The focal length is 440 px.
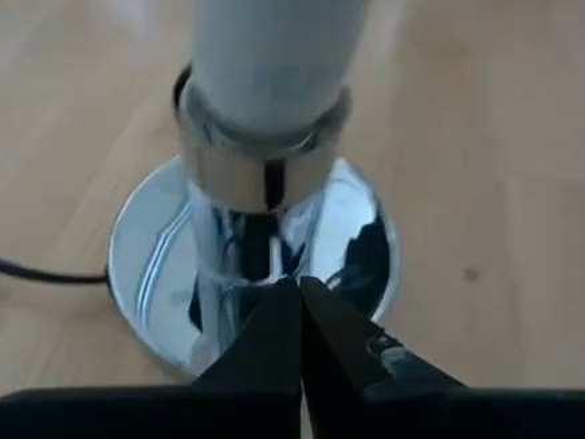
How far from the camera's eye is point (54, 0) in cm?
26.8

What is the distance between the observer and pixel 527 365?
5.72 inches

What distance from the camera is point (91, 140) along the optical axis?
0.196 m

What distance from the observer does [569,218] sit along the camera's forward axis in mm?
183

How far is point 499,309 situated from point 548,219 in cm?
5.0

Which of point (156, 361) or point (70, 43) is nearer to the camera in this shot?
point (156, 361)

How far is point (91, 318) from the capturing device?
0.145m

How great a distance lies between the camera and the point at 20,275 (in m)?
0.151

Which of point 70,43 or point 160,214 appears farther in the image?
point 70,43

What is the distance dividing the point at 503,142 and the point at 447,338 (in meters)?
0.106

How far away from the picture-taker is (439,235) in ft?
0.572

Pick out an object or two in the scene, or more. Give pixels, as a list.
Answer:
- stem [228, 267]

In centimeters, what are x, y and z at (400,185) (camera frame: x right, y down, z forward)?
(4.5, -1.4, 18.9)

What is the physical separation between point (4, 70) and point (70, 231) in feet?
0.412

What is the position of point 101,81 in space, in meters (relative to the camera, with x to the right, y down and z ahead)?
(-0.101, -0.073, 0.222)

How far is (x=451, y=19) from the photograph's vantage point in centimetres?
27.0

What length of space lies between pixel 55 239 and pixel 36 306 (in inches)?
1.12
